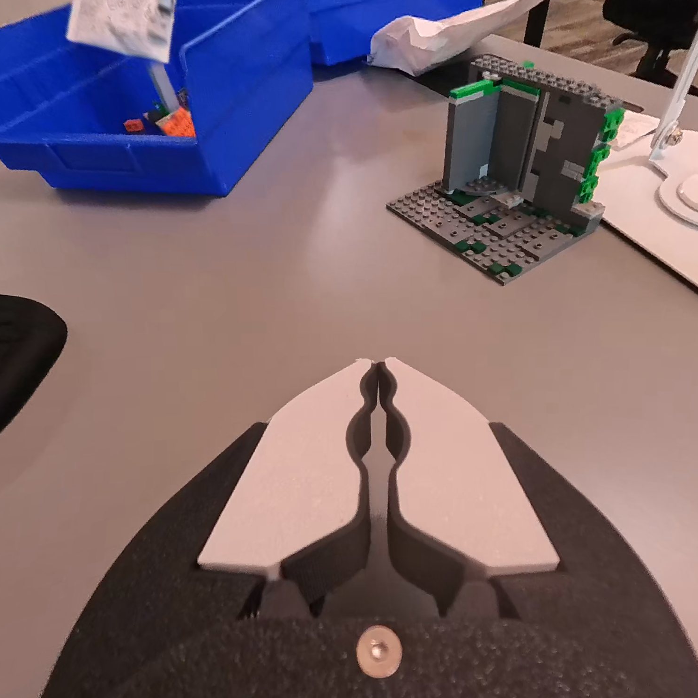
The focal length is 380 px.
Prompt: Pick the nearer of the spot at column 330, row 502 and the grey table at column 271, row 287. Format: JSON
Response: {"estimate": "spot at column 330, row 502"}

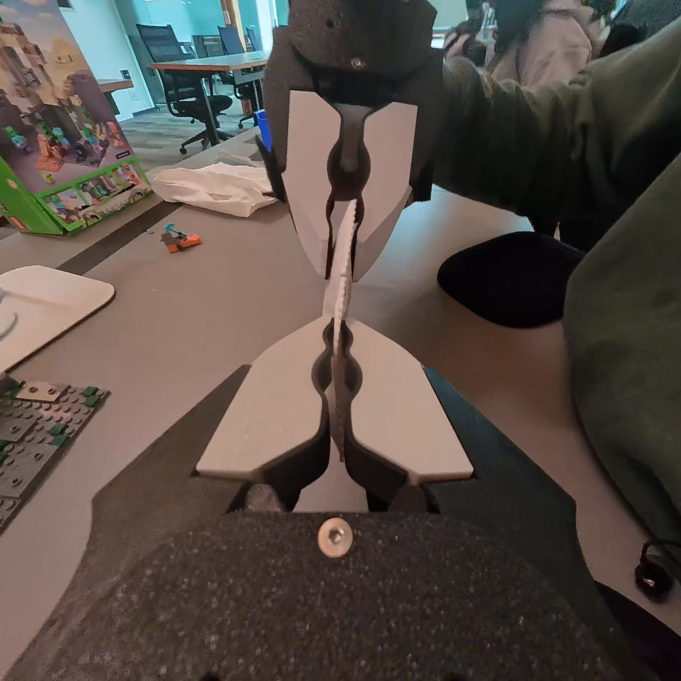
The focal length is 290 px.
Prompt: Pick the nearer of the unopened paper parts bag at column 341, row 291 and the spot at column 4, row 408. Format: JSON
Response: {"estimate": "unopened paper parts bag at column 341, row 291"}

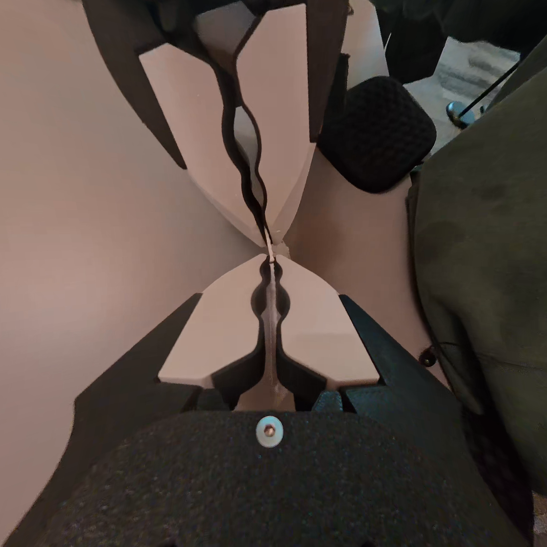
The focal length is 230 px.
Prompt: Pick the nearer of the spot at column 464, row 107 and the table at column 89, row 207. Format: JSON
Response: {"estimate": "table at column 89, row 207"}

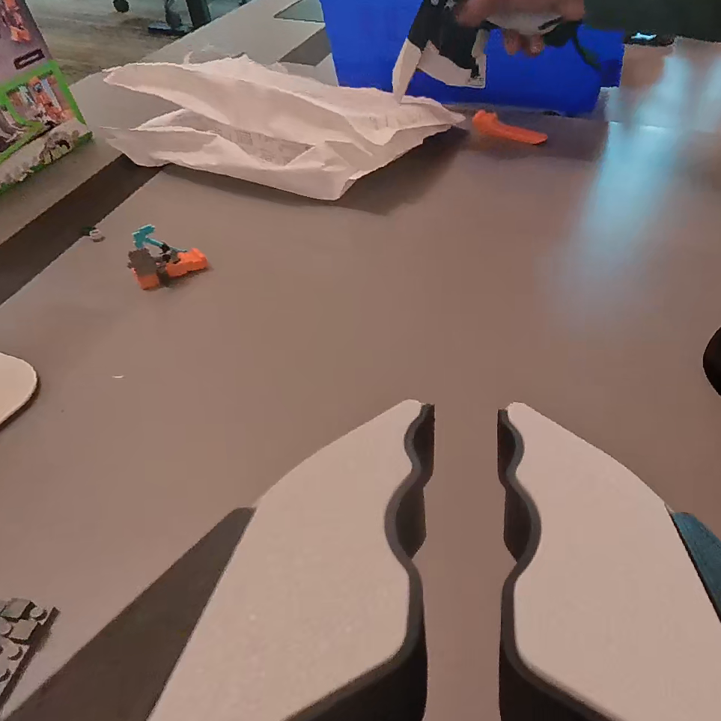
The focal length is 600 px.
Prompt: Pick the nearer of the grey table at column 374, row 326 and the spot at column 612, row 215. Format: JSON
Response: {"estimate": "grey table at column 374, row 326"}

